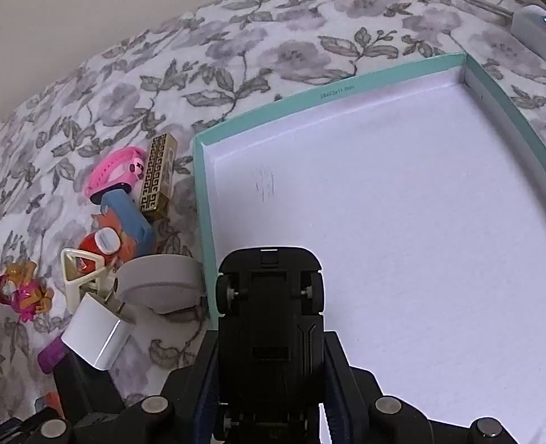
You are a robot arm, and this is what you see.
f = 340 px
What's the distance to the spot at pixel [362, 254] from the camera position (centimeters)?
about 20.2 cm
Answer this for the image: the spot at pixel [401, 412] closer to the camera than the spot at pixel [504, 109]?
yes
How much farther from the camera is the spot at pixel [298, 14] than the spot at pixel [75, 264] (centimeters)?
about 13.0 cm
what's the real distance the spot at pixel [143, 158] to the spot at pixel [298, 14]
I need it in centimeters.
about 23.8 cm
